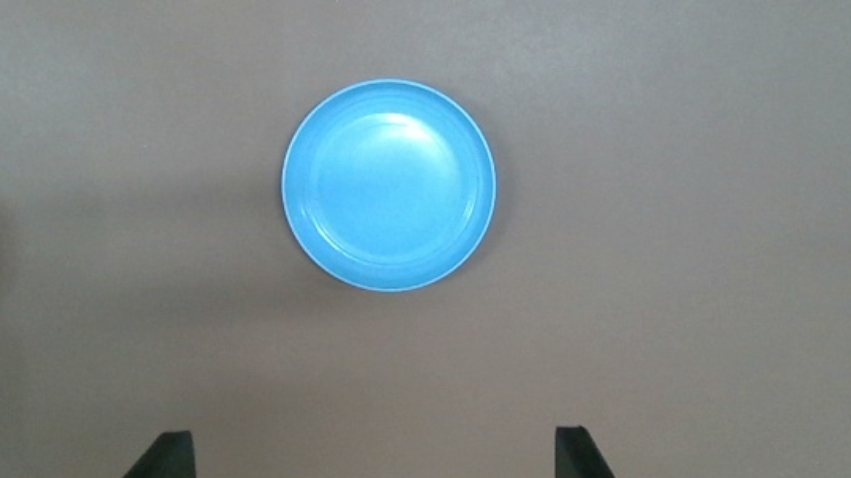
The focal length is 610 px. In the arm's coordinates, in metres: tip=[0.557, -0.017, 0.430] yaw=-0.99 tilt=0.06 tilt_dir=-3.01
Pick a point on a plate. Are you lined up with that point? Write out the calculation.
Plate: at (389, 185)
Going straight down, the gripper lands at: (410, 206)
Gap right in the picture ≈ -0.019 m
Gap up in the picture ≈ 0.020 m
Picture right, in the arm's axes = (cos(yaw), sin(yaw)) = (cos(-0.99), sin(-0.99)) = (0.549, -0.836)
Picture up, in the arm's axes = (-sin(yaw), cos(yaw)) = (0.836, 0.549)
Move = gap right × picture right + gap up × picture up = -0.019 × (0.549, -0.836) + 0.020 × (0.836, 0.549) = (0.006, 0.027) m
Goal = tip + move = (0.557, -0.017) + (0.006, 0.027) = (0.563, 0.010) m
Length of the move = √(0.006² + 0.027²) = 0.028 m
Lined up (within 0.02 m)? 0.028 ≥ 0.02, so no
